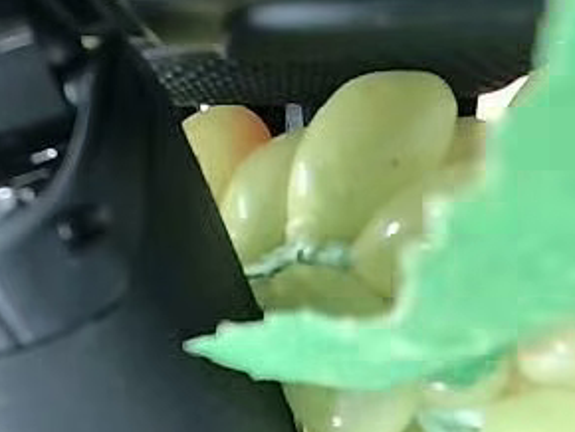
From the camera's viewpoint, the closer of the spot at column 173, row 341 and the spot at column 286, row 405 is the spot at column 173, row 341.
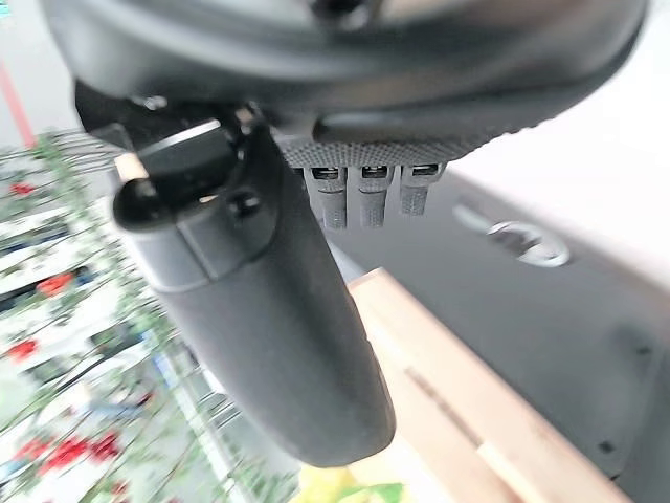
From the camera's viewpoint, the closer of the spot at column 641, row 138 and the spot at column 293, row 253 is the spot at column 293, row 253.
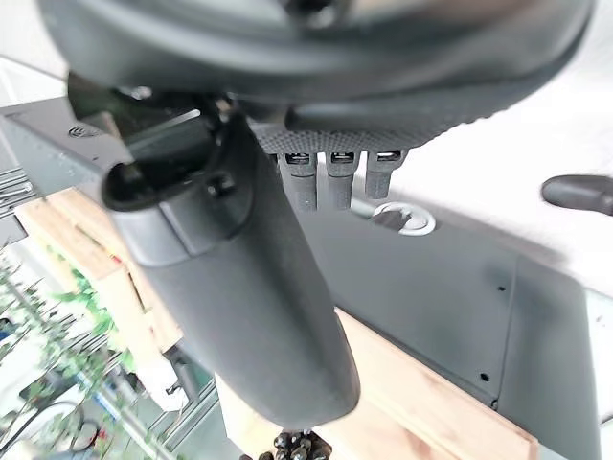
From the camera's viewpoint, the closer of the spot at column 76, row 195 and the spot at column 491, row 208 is the spot at column 491, row 208.
